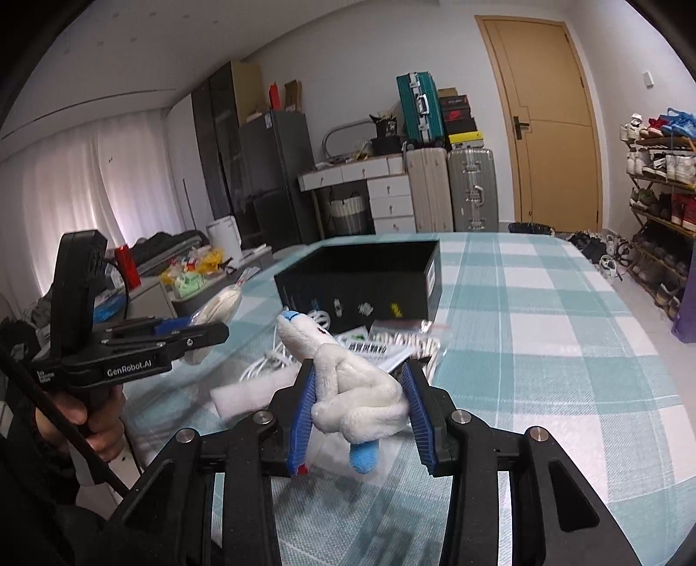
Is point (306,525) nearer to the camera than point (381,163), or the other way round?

Point (306,525).

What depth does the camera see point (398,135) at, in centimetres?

179 centimetres.

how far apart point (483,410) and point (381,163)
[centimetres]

204 centimetres.

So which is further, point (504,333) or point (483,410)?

Point (504,333).

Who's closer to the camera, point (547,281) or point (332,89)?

Point (547,281).

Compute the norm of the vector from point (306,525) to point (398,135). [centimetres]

223 centimetres.

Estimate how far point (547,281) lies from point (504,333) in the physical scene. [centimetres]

16 centimetres.

